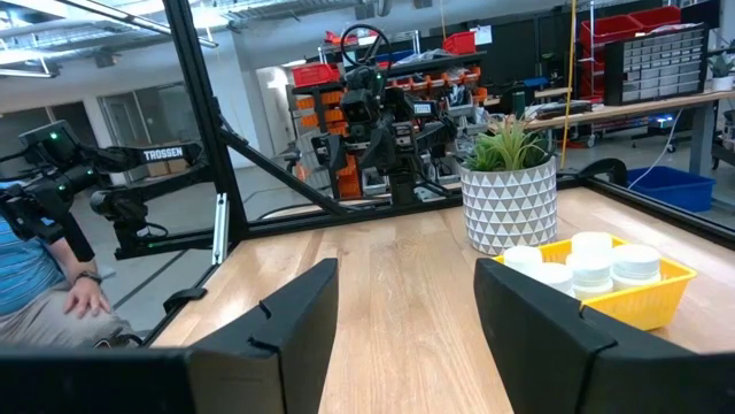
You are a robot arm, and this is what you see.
> Measure the gap from the fingertips to the patterned plant pot at pixel (509, 197). Measure in cm.
42.7cm
> Do you know how far the fingertips are from the yellow basket at pixel (641, 306)? Measure in cm.
31.1cm
